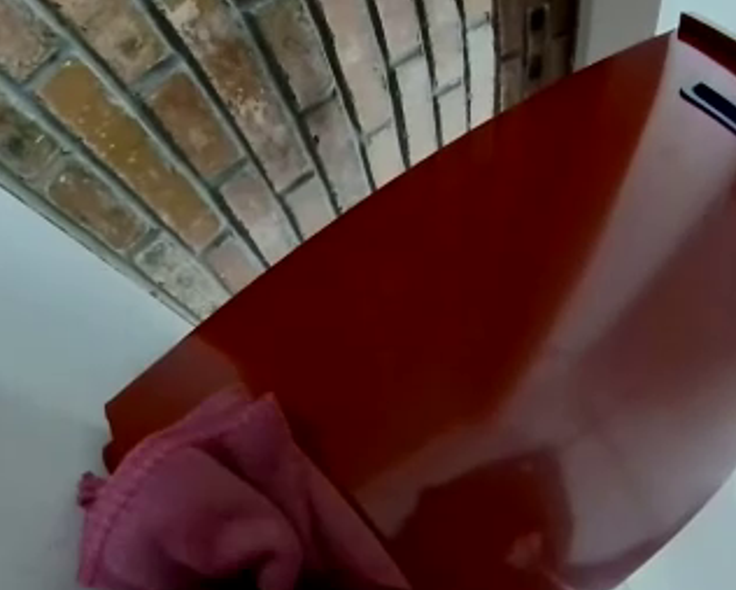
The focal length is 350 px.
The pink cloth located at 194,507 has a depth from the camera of 81mm.
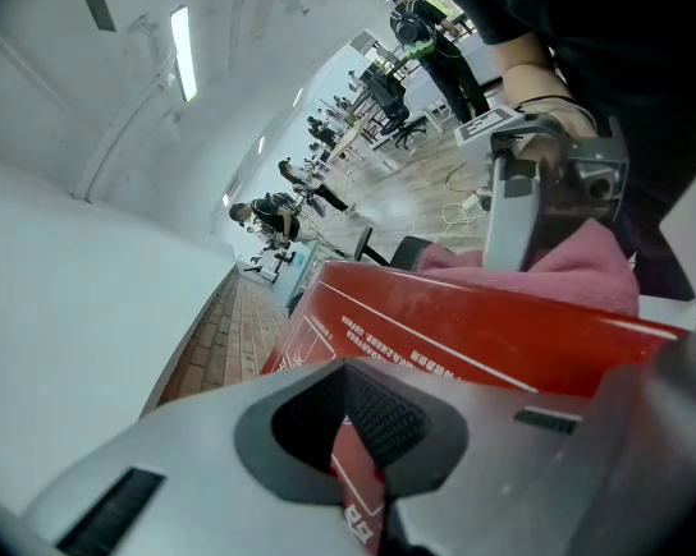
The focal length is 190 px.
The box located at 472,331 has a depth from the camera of 77mm.
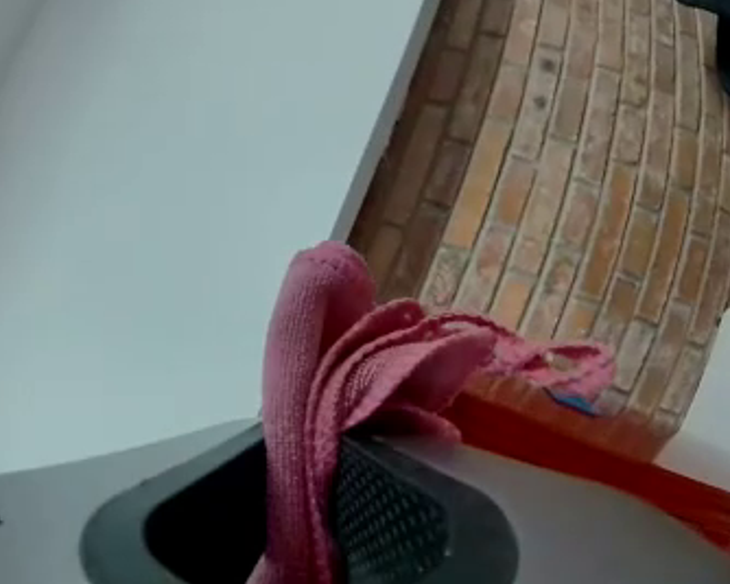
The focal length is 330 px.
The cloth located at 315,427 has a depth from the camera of 96mm.
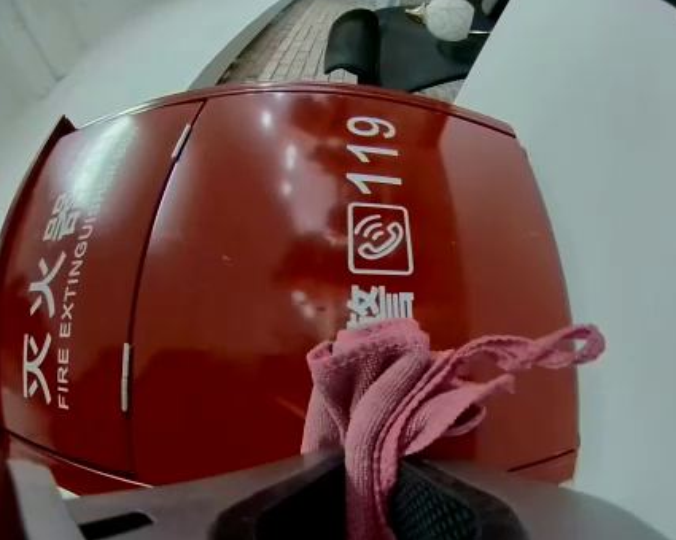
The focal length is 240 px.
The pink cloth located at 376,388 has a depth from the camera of 88mm.
